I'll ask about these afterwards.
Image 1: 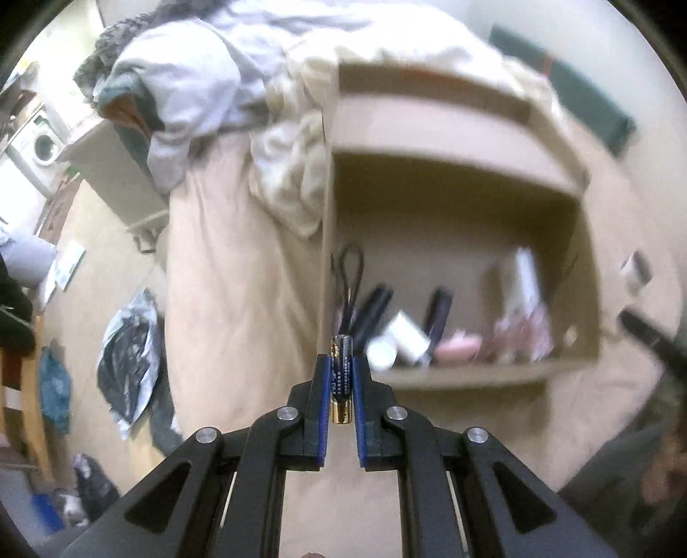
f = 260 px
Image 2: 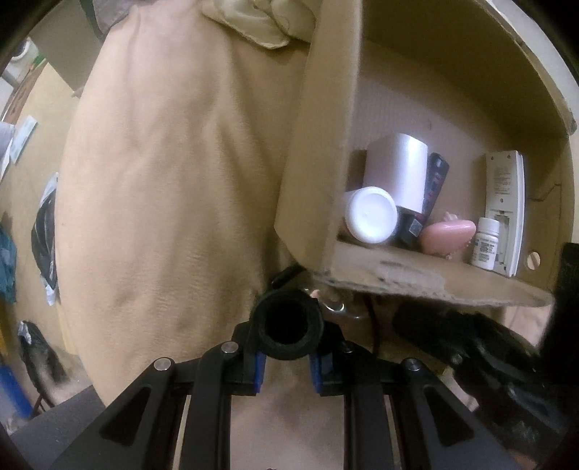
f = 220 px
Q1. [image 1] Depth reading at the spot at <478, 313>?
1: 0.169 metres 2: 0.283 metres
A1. 2

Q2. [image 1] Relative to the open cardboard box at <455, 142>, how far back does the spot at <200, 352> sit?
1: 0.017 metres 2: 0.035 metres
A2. 2

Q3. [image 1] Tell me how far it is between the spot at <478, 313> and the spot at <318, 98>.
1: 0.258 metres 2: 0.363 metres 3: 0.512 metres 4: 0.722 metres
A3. 2

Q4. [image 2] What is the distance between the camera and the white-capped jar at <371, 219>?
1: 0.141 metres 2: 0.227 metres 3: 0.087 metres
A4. 3

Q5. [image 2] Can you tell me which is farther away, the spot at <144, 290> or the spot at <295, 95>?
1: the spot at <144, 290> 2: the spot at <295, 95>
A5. 2

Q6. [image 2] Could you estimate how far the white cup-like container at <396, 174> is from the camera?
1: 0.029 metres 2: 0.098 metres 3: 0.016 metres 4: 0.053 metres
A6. 2

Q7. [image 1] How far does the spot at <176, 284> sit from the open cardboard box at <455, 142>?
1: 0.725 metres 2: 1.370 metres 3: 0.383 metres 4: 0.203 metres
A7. 3

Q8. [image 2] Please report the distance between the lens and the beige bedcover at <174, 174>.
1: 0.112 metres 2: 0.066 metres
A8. 1

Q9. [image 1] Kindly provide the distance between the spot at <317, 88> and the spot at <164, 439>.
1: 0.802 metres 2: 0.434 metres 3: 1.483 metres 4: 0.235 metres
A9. 1

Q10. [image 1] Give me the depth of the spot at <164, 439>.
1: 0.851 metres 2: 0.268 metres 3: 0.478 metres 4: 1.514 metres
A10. 3

